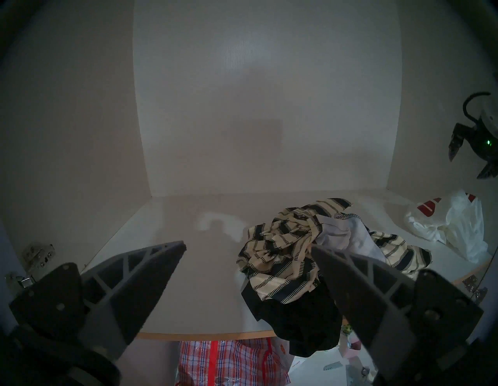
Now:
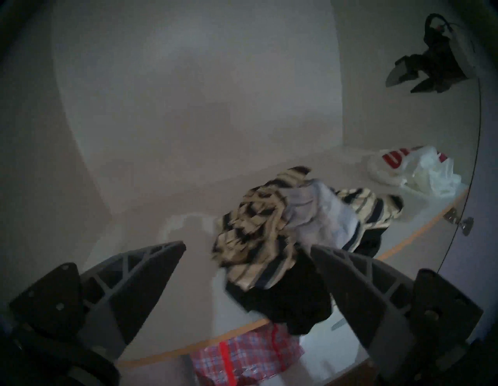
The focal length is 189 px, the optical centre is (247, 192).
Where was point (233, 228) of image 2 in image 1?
[264, 239]
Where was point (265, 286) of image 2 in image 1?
[282, 301]
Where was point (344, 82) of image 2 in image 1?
[400, 127]
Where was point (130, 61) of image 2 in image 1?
[205, 65]
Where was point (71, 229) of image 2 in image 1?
[115, 199]
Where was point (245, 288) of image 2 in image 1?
[262, 297]
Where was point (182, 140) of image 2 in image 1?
[233, 147]
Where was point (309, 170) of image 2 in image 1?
[349, 204]
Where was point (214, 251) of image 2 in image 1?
[240, 255]
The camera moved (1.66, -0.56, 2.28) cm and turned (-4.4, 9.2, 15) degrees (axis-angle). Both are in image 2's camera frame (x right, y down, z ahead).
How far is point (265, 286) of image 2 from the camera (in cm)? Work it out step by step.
Same point in image 1: (282, 301)
Lens distortion: too large to triangulate
Estimated depth ≈ 22.8 cm
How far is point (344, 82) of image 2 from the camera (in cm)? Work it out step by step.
Same point in image 1: (400, 127)
Lens distortion: too large to triangulate
Estimated depth ≈ 68.6 cm
